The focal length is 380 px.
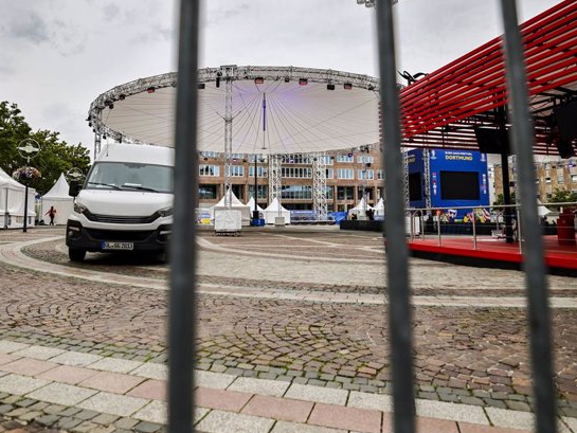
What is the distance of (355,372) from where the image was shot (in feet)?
8.59

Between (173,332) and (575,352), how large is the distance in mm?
3474

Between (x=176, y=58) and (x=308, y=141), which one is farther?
(x=308, y=141)

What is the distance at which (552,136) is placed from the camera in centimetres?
1263

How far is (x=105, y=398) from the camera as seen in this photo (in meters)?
2.25

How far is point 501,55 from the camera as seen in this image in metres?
7.69

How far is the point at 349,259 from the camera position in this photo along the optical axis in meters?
9.57

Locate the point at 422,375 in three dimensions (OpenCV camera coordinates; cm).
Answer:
(91, 108, 257)

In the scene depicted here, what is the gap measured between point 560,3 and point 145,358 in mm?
8449

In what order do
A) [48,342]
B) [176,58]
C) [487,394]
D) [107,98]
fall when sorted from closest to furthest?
[176,58]
[487,394]
[48,342]
[107,98]

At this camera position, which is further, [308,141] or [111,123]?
[308,141]

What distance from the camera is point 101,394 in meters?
2.30

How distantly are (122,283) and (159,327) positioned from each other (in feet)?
8.80

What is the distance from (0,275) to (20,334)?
4.01m

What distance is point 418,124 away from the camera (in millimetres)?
11297

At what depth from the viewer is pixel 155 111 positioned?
30.5 m

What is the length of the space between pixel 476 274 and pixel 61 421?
6.97 metres

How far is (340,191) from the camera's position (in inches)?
3049

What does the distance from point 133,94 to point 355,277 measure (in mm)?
24258

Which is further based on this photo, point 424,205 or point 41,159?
point 41,159

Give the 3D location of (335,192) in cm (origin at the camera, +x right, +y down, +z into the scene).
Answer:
(943, -493, 7601)

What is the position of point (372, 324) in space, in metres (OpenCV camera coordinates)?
(0.83, 1.06, 3.74)

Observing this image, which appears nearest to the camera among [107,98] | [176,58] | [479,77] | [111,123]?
[176,58]
